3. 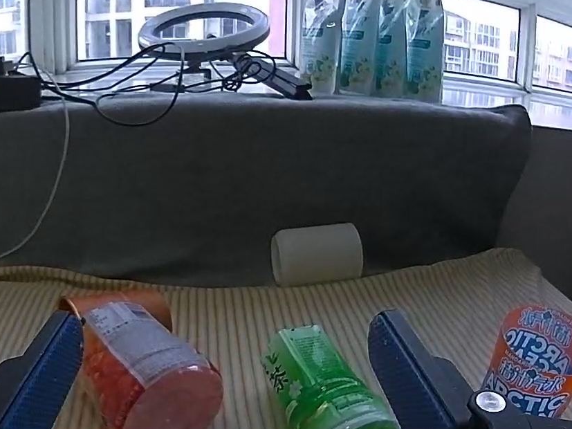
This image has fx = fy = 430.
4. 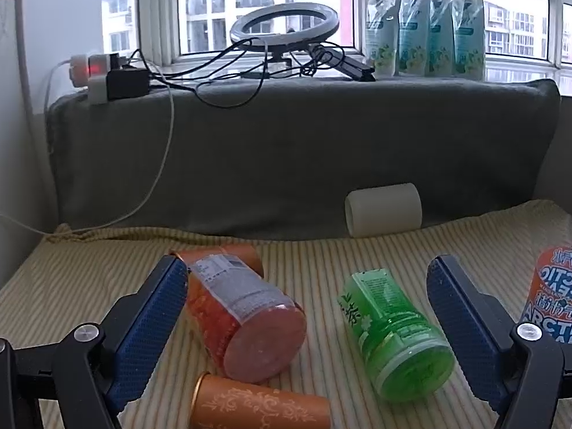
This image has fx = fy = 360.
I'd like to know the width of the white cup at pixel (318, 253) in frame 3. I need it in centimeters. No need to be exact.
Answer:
7 cm
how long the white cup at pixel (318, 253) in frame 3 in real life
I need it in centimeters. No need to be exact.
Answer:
11 cm
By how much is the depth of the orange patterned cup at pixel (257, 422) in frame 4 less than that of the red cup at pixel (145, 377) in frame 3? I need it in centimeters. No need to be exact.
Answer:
6 cm
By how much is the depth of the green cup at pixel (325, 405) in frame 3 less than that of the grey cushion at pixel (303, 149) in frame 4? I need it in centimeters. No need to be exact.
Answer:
26 cm
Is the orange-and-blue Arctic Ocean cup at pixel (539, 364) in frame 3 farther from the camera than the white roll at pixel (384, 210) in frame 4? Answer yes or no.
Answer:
no
